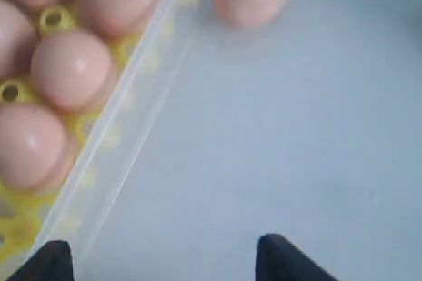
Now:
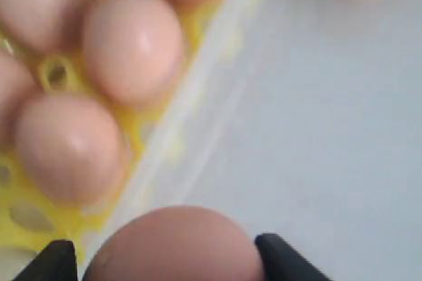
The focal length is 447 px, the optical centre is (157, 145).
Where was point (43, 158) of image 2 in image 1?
[0, 155]
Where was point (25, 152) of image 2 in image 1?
out of view
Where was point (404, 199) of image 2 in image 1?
[295, 164]
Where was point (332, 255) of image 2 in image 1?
[246, 215]
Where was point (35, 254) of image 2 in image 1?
out of view
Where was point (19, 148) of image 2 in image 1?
out of view
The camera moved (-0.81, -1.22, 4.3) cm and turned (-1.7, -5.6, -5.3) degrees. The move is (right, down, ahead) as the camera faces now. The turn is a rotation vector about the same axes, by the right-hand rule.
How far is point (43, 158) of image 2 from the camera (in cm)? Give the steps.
Match in image 1: (0, 155)
Lens distortion: small
With the camera's turn undone = (0, 155) rotated by (1.7, 5.6, 5.3) degrees = (48, 129)
Parallax in y = 129 - 158 = -29 px
Pixels from centre = 129 - 145 = -16 px
Depth = (focal length * move down - pixels from centre * move ahead) / parallax = (447 * (-1.22) - (-16) * 4.3) / (-29) = (-545.34 - (-68.8)) / (-29) = -476.54 / (-29) = 16.4 cm
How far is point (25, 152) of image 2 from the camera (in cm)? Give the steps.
Match in image 1: out of view, so can't triangulate
Depth by eye ≈ 16.9 cm
